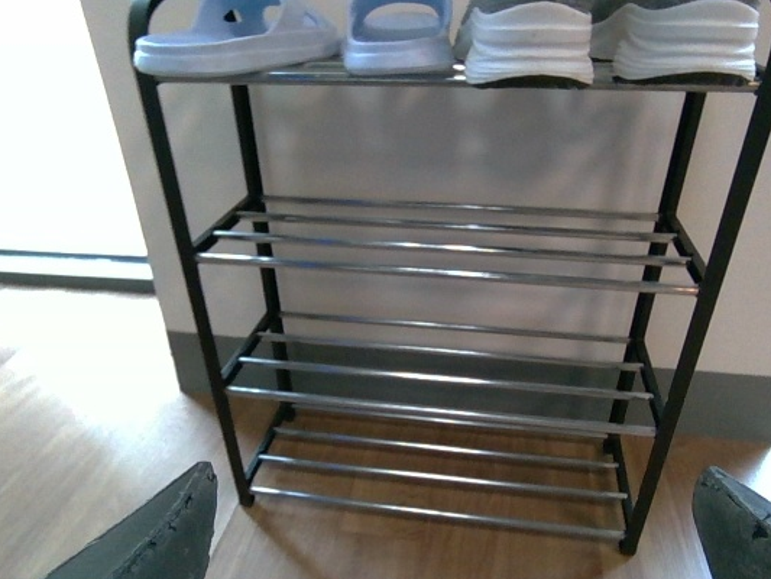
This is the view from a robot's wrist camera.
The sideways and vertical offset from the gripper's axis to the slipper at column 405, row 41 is 11 mm to the left and 57 mm up.
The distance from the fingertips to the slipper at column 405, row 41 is 412 mm.
